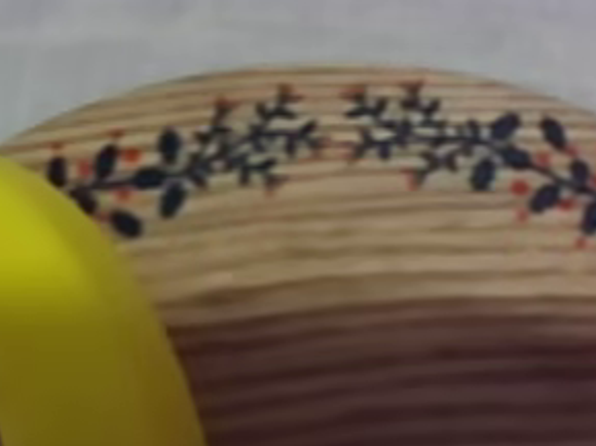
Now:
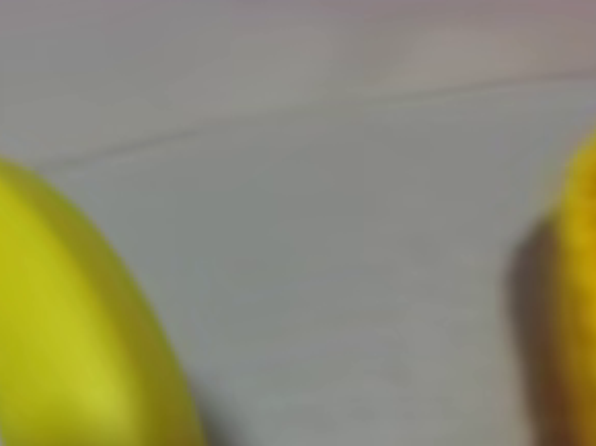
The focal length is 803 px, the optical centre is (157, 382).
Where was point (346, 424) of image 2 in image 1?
out of view
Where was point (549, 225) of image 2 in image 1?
out of view
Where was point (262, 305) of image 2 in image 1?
out of view
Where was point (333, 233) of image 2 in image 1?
out of view
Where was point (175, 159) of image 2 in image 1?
out of view
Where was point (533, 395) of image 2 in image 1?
out of view
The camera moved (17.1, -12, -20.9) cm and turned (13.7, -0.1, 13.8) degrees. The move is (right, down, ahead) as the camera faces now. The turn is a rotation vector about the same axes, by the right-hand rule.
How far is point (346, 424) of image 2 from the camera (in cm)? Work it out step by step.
Same point in image 1: out of view, so can't triangulate
Depth ~ 35.4 cm
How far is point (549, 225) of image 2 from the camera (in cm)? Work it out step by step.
Same point in image 1: out of view, so can't triangulate
Depth ~ 36.4 cm
